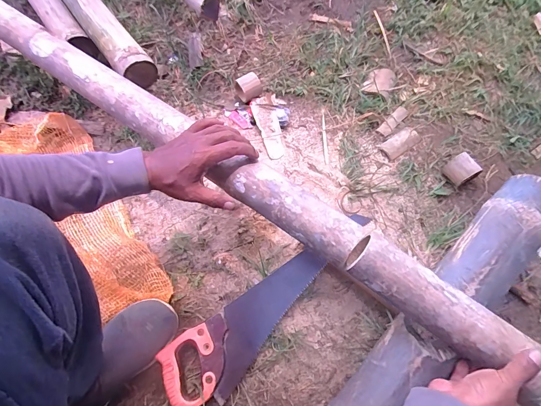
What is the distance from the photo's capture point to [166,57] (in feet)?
2.750

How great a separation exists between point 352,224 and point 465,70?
2.273 feet

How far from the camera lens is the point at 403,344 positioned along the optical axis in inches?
17.73

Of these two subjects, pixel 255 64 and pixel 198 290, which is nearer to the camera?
pixel 198 290

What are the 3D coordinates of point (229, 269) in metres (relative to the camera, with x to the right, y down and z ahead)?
(-0.081, 0.132, 0.617)

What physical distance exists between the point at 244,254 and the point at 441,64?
0.745m

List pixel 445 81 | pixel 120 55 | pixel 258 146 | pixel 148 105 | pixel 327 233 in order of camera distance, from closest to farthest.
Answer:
pixel 327 233 < pixel 148 105 < pixel 120 55 < pixel 258 146 < pixel 445 81

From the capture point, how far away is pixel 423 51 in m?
0.880

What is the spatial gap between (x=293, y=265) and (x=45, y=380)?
377 mm

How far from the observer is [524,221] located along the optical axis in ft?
1.579

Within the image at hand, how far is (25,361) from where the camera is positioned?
11.48 inches

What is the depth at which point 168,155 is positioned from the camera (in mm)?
426

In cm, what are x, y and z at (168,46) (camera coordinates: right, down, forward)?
(-27.1, -41.3, 82.7)

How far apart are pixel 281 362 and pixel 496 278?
0.368m

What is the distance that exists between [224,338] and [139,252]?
0.754 ft

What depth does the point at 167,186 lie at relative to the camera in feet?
1.379

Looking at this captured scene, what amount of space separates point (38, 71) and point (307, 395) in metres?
0.972

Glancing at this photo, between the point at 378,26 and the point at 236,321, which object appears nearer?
the point at 236,321

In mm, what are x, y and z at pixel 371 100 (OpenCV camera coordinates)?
(258, -264, 802)

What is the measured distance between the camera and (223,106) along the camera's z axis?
807 millimetres

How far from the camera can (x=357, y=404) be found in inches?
17.00

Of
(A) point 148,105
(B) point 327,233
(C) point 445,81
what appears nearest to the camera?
(B) point 327,233

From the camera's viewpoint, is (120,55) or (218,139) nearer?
(218,139)
